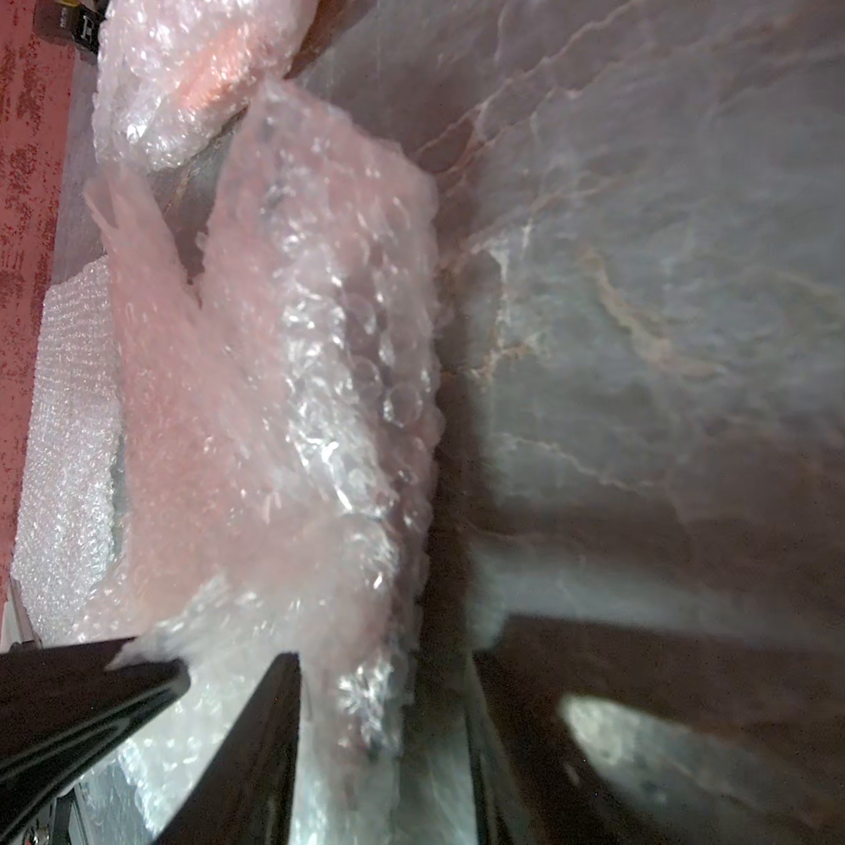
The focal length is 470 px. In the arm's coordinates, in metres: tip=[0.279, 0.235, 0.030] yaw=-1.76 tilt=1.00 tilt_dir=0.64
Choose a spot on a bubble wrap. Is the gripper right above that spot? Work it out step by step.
Bubble wrap: at (188, 54)
Going straight down, the gripper lands at: (441, 661)
Gap right in the image ≈ -0.077 m
Gap up in the image ≈ 0.174 m
Image right, in the arm's axes = (cos(yaw), sin(yaw)) = (cos(-1.76), sin(-1.76)) = (-0.188, -0.982)
Image up, in the arm's axes = (-sin(yaw), cos(yaw)) = (0.982, -0.188)
Move = gap right · image right + gap up · image up = -0.077 · (-0.188, -0.982) + 0.174 · (0.982, -0.188) = (0.185, 0.043) m
Target = tip + move = (0.279, 0.235) + (0.185, 0.043) = (0.464, 0.278) m
Length of the move = √(0.185² + 0.043²) = 0.190 m
Lined up (within 0.02 m)? 0.190 ≥ 0.02, so no
